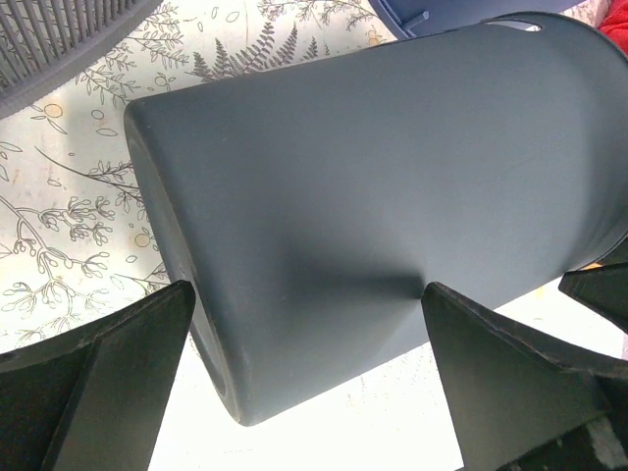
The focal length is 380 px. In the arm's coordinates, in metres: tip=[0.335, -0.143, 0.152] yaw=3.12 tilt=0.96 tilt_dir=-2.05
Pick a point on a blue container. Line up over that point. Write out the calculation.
Blue container: at (410, 19)
Going straight down, the gripper lands at: (306, 288)
Offset right in the image ≈ 0.177 m
Offset up in the image ≈ 0.205 m
Image right, in the arm's axes = (cos(yaw), sin(yaw)) = (cos(3.12), sin(3.12)) = (-1.000, 0.022)
Image up, in the arm's axes = (-sin(yaw), cos(yaw)) = (-0.022, -1.000)
Move = offset right · image right + offset up · image up = 0.177 · (-1.000, 0.022) + 0.205 · (-0.022, -1.000) = (-0.182, -0.201) m
New position = tip + move = (0.335, -0.143) + (-0.182, -0.201) = (0.153, -0.344) m
Distance to move = √((-0.182)² + (-0.201)²) = 0.271 m
Lined up before moving (within 0.02 m)? 0.271 ≥ 0.02, so no
